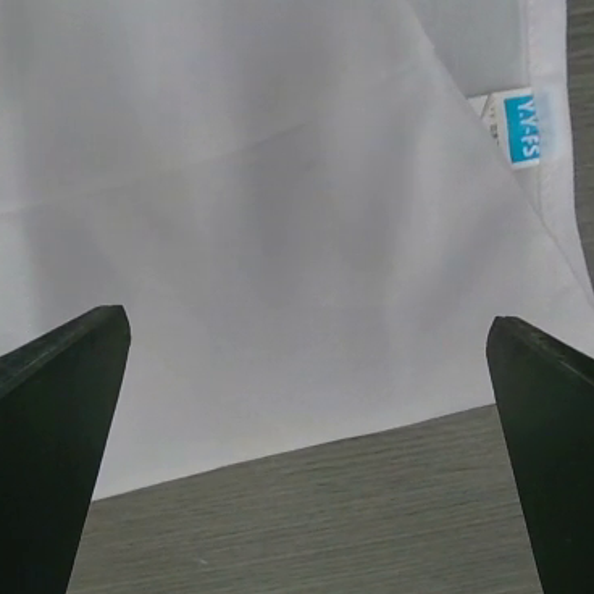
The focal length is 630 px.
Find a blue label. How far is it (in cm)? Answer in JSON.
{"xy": [518, 108], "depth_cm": 20.0}
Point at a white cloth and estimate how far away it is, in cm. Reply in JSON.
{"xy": [146, 89], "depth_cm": 18.8}
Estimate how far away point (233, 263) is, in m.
0.201
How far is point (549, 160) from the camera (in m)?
0.205
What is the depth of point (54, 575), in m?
0.110
